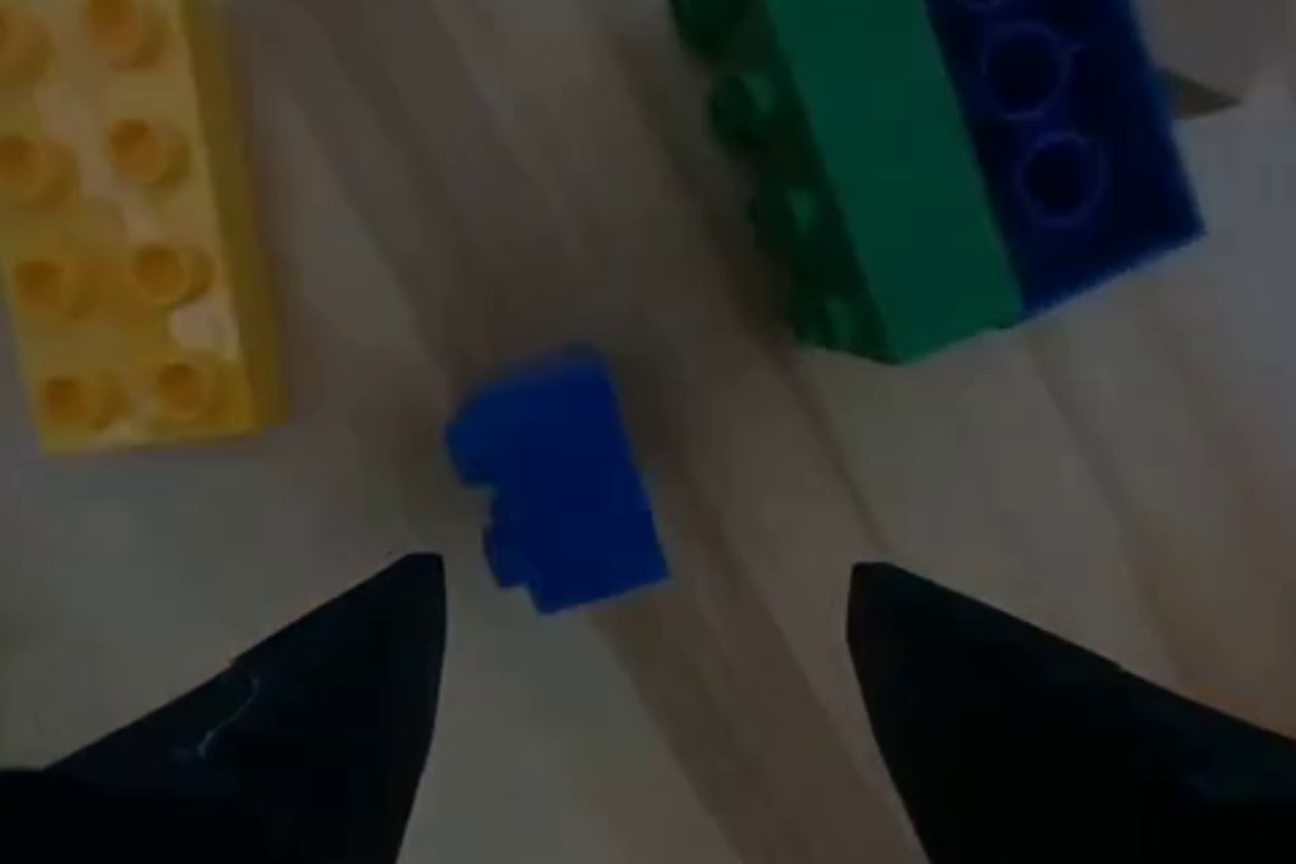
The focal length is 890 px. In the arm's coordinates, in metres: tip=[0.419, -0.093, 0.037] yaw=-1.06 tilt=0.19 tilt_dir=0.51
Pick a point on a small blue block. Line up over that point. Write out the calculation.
Small blue block: pixel (561, 476)
Going straight down, the gripper lands at: (649, 556)
Error right in the picture: about -0.012 m
Error up in the picture: about 0.011 m
Picture right, in the arm's axes = (cos(yaw), sin(yaw)) = (cos(-1.06), sin(-1.06)) = (0.489, -0.872)
Picture up, in the arm's axes = (-sin(yaw), cos(yaw)) = (0.872, 0.489)
Move = error right * picture right + error up * picture up = -0.012 * (0.489, -0.872) + 0.011 * (0.872, 0.489) = (0.004, 0.016) m
New position = tip + move = (0.419, -0.093) + (0.004, 0.016) = (0.423, -0.077) m
Distance to move = sqrt(0.004^2 + 0.016^2) = 0.016 m
Lined up before moving (within 0.02 m)? 0.016 < 0.02, so yes
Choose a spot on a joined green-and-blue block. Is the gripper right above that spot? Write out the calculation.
Joined green-and-blue block: pixel (933, 123)
Going straight down, the gripper lands at: (649, 556)
Error right in the picture: about 0.036 m
Error up in the picture: about 0.058 m
Picture right, in the arm's axes = (cos(yaw), sin(yaw)) = (cos(-1.06), sin(-1.06)) = (0.489, -0.872)
Picture up, in the arm's axes = (-sin(yaw), cos(yaw)) = (0.872, 0.489)
Move = error right * picture right + error up * picture up = 0.036 * (0.489, -0.872) + 0.058 * (0.872, 0.489) = (0.068, -0.003) m
New position = tip + move = (0.419, -0.093) + (0.068, -0.003) = (0.487, -0.096) m
Distance to move = sqrt(0.068^2 + (-0.003)^2) = 0.068 m
Lined up (within 0.02 m)? 0.068 >= 0.02, so no
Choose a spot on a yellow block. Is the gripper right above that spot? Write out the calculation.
Yellow block: pixel (118, 205)
Going straight down, the gripper lands at: (649, 556)
Error right in the picture: about -0.074 m
Error up in the picture: about 0.048 m
Picture right, in the arm's axes = (cos(yaw), sin(yaw)) = (cos(-1.06), sin(-1.06)) = (0.489, -0.872)
Picture up, in the arm's axes = (-sin(yaw), cos(yaw)) = (0.872, 0.489)
Move = error right * picture right + error up * picture up = -0.074 * (0.489, -0.872) + 0.048 * (0.872, 0.489) = (0.006, 0.088) m
New position = tip + move = (0.419, -0.093) + (0.006, 0.088) = (0.425, -0.005) m
Distance to move = sqrt(0.006^2 + 0.088^2) = 0.088 m
Lined up (within 0.02 m)? 0.088 >= 0.02, so no
